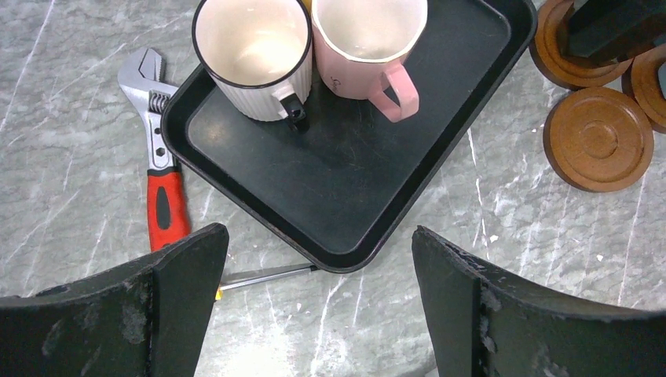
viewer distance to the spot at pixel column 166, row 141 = 313 mm
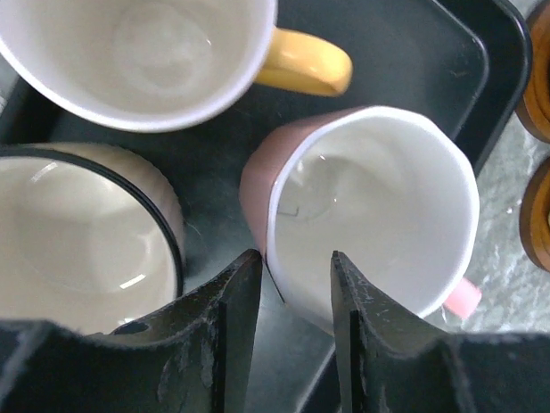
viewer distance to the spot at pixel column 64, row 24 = 149 mm
